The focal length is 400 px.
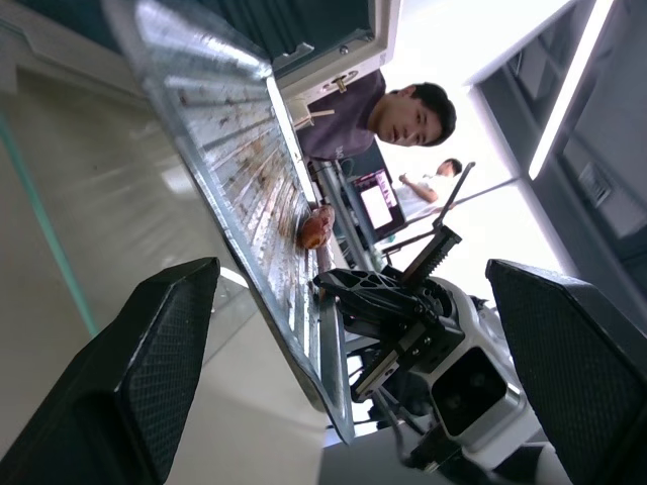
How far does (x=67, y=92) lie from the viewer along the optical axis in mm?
202

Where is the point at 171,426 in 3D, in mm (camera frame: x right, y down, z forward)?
(-27, 33, 71)

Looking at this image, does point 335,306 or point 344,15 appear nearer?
point 335,306

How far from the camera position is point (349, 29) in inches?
14.05

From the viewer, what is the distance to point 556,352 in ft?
0.240

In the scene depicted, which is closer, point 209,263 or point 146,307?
point 146,307

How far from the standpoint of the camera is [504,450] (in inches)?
8.18

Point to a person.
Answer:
[404, 112]

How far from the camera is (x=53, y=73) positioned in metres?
0.196

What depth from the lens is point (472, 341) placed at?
0.742ft

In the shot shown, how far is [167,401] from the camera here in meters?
0.070

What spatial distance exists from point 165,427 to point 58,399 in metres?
0.019

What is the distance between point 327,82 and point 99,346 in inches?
14.91

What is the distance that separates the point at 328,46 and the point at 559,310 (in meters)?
0.353

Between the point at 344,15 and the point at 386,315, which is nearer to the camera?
the point at 386,315

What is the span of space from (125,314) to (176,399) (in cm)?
1.9

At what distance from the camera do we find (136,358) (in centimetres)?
6.1

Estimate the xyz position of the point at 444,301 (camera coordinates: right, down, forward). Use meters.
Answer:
(0.075, 0.036, 0.247)
